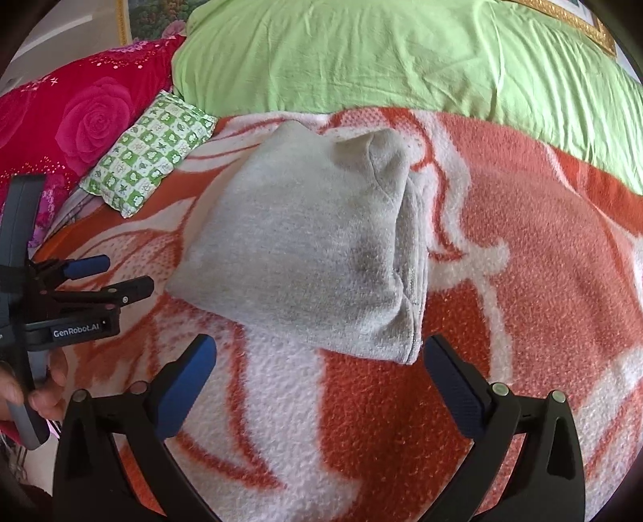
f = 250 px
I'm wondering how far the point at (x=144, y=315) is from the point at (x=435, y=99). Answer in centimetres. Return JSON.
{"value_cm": 53.9}
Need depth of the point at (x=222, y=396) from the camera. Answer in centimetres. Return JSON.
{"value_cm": 16.1}
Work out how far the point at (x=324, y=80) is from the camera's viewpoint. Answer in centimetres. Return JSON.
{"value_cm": 39.1}
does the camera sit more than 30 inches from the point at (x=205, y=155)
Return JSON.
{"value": false}
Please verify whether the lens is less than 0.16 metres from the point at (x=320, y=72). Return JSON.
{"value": false}
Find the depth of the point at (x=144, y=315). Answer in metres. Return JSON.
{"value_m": 0.219}
